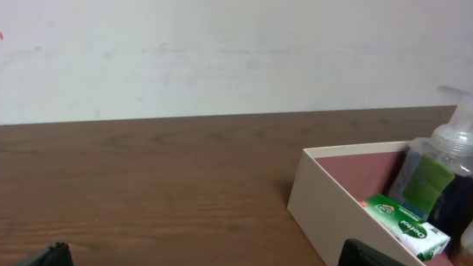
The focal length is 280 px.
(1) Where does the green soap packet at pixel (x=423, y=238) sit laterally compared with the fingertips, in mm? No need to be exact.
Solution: Approximately 230mm to the right.
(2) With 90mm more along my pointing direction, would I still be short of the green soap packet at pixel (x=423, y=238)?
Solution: Yes.
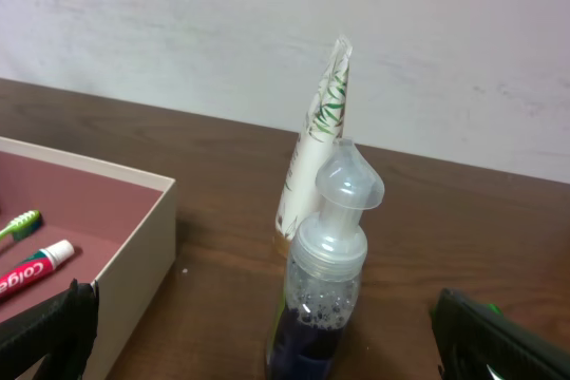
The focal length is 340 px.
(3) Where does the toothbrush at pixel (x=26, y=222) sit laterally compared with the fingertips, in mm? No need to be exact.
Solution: Approximately 214mm to the left.
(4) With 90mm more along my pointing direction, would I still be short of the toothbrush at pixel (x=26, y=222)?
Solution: Yes.
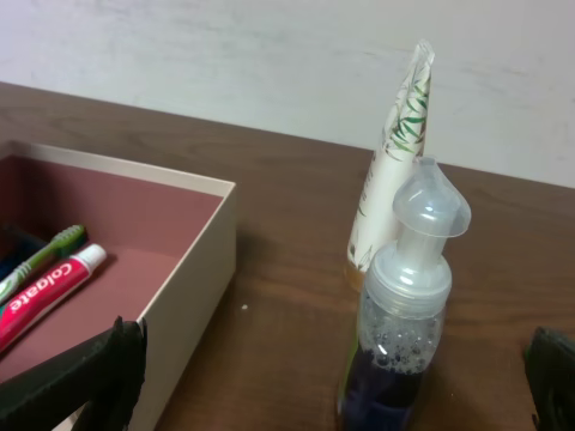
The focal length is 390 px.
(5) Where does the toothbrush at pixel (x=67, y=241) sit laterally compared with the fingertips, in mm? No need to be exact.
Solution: Approximately 215mm to the left.
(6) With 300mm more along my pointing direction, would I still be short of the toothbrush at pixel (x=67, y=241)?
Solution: No.
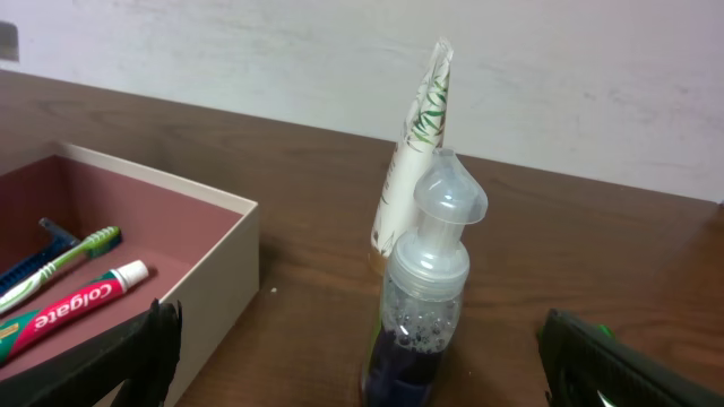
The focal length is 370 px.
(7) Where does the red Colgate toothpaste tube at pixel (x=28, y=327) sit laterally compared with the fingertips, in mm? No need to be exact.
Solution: Approximately 215mm to the left.
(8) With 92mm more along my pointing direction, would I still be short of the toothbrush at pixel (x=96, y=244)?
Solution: Yes.
